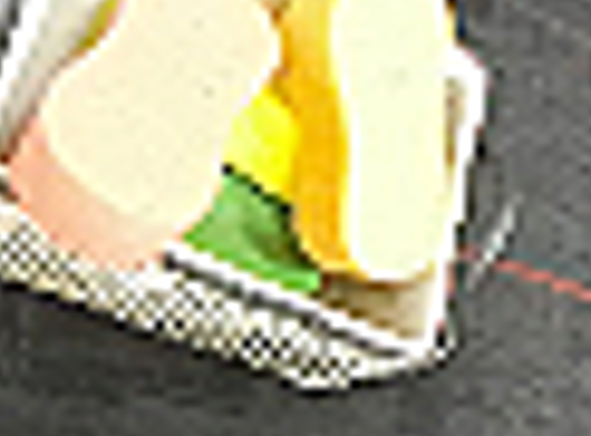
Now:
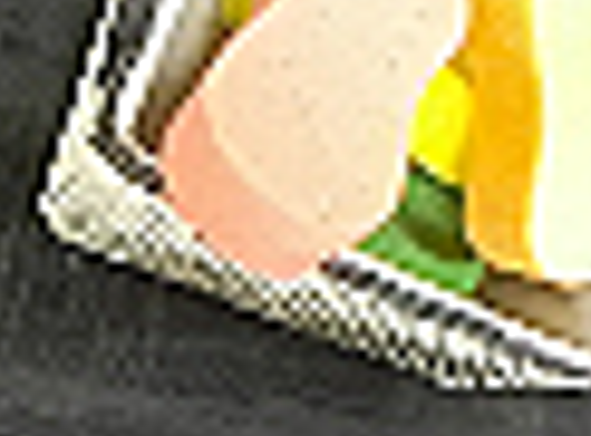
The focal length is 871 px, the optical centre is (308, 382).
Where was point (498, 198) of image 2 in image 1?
[318, 208]
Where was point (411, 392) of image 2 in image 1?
[268, 391]
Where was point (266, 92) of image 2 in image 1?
[96, 111]
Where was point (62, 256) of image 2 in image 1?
out of view
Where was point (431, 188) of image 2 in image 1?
[269, 206]
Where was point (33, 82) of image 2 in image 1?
out of view
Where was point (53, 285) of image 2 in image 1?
out of view
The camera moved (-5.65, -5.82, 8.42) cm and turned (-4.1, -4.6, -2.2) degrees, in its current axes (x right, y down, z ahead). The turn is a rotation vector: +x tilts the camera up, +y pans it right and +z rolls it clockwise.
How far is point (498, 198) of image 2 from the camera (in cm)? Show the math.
In image 1: (318, 208)
Lens distortion: small
Without the rotation = (318, 208) rotated by (4.1, 4.6, 2.2) degrees = (397, 143)
Disparity in x = 397 − 498 = -101 px
Pixels from centre = 397 − 308 = 89 px
Depth = (focal length × move right − pixels from centre × move ahead) / disparity = (871 × (-5.65) − 89 × 8.42) / (-101) = (-4921.15 − 749.38) / (-101) = -5670.53 / (-101) = 56.1 cm
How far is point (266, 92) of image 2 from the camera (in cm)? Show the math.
In image 1: (96, 111)
Lens distortion: small
Without the rotation = (96, 111) rotated by (4.1, 4.6, 2.2) degrees = (176, 39)
Disparity in x = 176 − 266 = -90 px
Pixels from centre = 176 − 308 = -132 px
Depth = (focal length × move right − pixels from centre × move ahead) / disparity = (871 × (-5.65) − (-132) × 8.42) / (-90) = (-4921.15 − (-1111.44)) / (-90) = -3809.71 / (-90) = 42.3 cm
